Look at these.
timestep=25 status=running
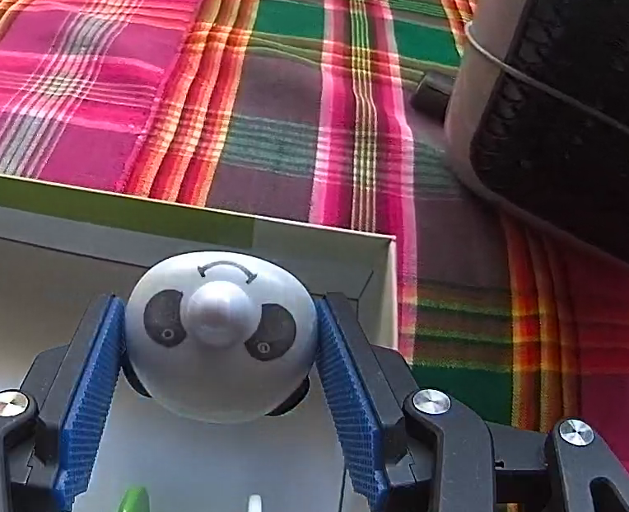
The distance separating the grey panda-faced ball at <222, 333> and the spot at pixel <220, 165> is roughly 9.3 centimetres.
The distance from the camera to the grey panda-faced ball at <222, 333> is 10.5 centimetres.
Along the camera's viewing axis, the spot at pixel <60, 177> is 16.7 centimetres out.
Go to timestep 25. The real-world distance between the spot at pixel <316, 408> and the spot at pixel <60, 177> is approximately 12.1 centimetres.
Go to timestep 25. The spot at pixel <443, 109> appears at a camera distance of 21.3 centimetres.
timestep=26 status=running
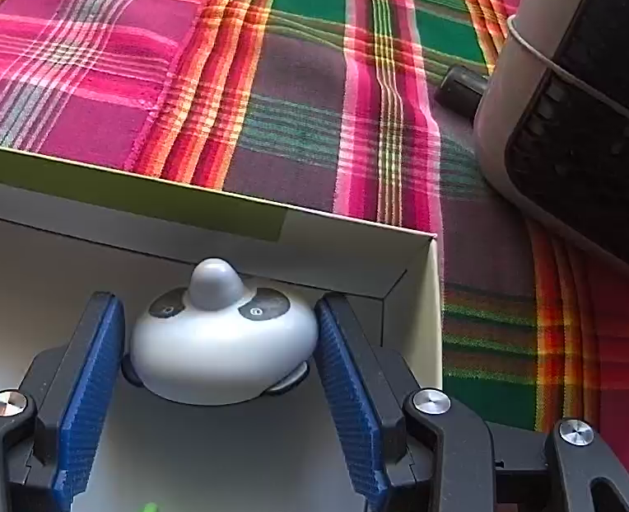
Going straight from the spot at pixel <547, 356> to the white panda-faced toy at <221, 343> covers 11.1 centimetres.
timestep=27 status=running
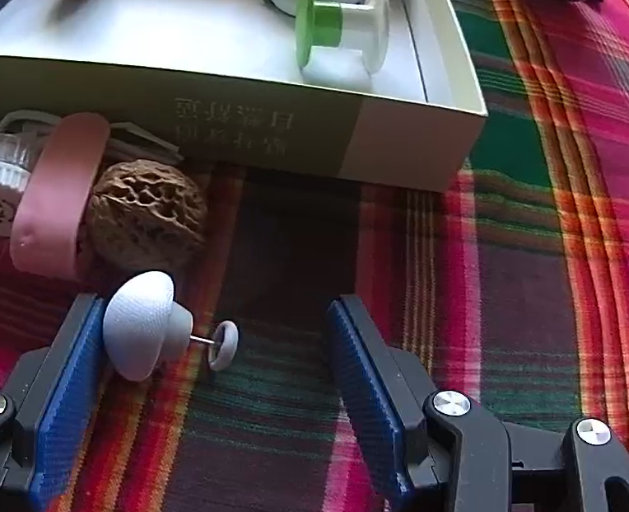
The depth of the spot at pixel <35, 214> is 11.0 centimetres.
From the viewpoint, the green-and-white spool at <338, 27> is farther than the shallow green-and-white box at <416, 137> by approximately 2.6 centimetres.
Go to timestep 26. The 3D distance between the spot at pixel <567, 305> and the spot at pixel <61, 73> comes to 20.8 centimetres.
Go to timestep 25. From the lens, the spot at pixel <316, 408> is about 14.0 centimetres away.
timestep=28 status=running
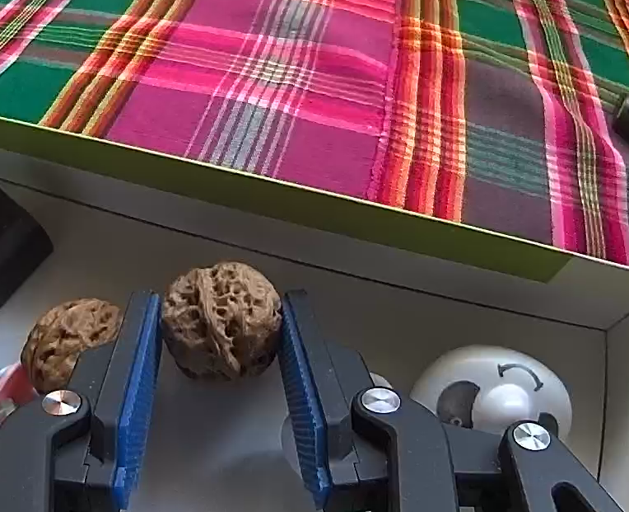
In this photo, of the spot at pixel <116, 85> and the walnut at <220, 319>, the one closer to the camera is the walnut at <220, 319>.
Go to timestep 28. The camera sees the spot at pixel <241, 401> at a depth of 12.9 centimetres.
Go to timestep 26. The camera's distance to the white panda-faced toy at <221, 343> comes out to 10.5 centimetres.
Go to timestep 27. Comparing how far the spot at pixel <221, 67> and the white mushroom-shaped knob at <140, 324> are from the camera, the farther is the spot at pixel <221, 67>.
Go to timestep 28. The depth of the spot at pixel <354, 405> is 8.5 centimetres.
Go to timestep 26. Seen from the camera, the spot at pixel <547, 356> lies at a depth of 15.5 centimetres.
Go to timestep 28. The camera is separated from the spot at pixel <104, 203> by 14.5 centimetres.
